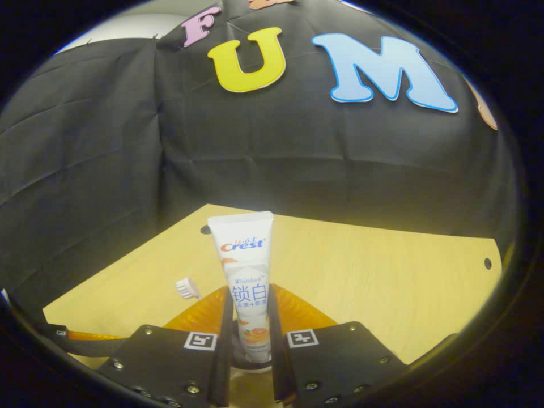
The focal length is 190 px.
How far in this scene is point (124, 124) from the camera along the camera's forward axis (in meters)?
0.596

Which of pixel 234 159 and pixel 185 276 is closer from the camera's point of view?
pixel 185 276

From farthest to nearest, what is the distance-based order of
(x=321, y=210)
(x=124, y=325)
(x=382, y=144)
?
1. (x=321, y=210)
2. (x=382, y=144)
3. (x=124, y=325)

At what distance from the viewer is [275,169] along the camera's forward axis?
59.3cm

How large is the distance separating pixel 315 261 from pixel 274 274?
0.100 meters

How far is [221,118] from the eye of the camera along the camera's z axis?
59.3cm

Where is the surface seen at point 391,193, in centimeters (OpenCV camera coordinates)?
(35.3, -3.7, 45.4)

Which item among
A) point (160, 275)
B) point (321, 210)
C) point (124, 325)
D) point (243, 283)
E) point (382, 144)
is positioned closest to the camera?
point (243, 283)

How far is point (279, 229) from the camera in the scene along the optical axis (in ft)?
1.738

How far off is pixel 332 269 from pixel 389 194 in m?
0.303

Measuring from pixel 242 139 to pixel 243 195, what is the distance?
24.1cm

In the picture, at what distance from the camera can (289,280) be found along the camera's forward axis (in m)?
0.340

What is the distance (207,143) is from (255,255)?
2.272 ft

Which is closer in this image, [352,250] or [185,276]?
[185,276]

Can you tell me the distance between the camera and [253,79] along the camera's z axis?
47.1cm

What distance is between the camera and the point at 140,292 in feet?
0.928

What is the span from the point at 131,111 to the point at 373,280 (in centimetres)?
119.1

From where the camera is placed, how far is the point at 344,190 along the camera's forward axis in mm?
518

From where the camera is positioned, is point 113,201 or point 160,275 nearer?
point 160,275

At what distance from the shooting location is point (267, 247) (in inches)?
4.23

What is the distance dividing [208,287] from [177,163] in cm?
72.3

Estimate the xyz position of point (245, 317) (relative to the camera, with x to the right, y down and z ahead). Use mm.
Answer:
(-17, 98, 114)

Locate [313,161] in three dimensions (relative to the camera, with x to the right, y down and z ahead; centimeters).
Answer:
(12.6, -14.5, 52.7)
